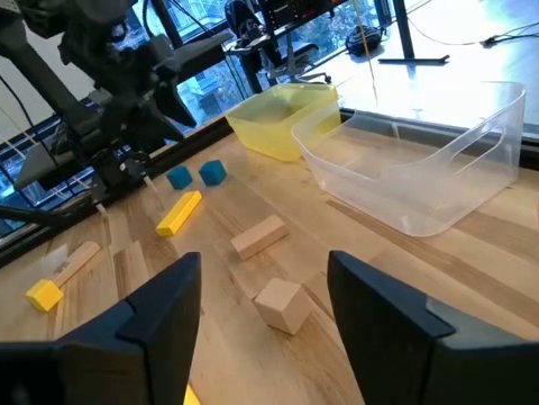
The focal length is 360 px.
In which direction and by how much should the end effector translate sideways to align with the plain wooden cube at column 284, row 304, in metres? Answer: right by 0.03 metres
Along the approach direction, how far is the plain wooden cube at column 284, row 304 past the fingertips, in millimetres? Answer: about 144 millimetres
